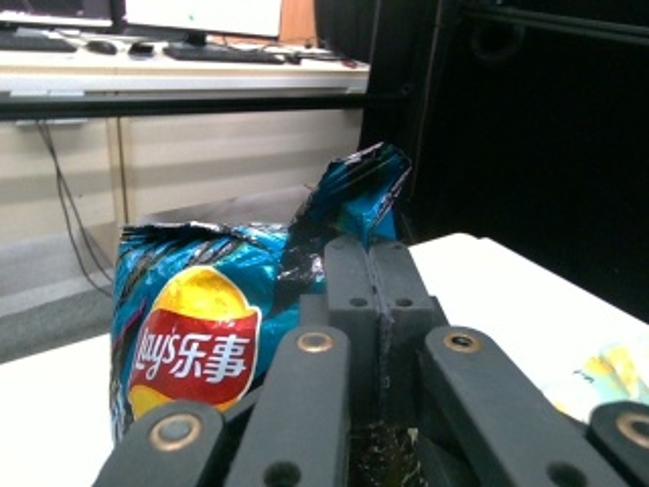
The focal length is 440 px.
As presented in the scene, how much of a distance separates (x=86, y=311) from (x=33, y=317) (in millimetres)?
150

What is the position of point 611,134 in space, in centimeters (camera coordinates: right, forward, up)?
(81.8, 125.2, 30.9)

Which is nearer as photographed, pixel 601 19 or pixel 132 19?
pixel 601 19

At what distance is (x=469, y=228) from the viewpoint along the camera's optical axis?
170.5cm

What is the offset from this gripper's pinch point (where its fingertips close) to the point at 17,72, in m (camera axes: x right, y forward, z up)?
(-0.801, 1.006, 0.450)

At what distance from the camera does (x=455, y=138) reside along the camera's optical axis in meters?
1.687

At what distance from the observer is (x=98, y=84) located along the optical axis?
4.053ft

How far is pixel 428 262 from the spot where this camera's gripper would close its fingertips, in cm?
57.2

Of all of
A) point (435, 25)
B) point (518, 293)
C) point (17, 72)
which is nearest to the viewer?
point (518, 293)

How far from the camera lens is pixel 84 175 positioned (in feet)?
4.426

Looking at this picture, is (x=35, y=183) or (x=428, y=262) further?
(x=35, y=183)

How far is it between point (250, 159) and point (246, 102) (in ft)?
2.056

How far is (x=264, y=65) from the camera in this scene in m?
1.592

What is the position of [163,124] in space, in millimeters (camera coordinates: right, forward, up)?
(-535, 1455, 394)

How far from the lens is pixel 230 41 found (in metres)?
1.849

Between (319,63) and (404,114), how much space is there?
0.485 metres

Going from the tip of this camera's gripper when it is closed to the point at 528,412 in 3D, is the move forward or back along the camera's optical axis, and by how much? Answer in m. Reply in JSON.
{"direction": "back", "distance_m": 0.057}

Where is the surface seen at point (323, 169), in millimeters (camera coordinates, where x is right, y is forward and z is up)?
(-5, 2087, 350)

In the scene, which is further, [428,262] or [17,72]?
[17,72]

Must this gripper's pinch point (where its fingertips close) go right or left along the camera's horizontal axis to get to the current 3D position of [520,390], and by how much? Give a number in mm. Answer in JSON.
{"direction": "right", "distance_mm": 19}

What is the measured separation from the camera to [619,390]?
0.392 metres

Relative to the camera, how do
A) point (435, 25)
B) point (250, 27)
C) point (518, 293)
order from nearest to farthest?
1. point (518, 293)
2. point (435, 25)
3. point (250, 27)

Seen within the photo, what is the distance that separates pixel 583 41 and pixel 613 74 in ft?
0.444

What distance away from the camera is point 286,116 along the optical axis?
1.799m

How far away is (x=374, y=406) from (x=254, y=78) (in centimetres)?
155.6

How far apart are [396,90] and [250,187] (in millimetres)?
713

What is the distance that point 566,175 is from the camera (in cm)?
136.9
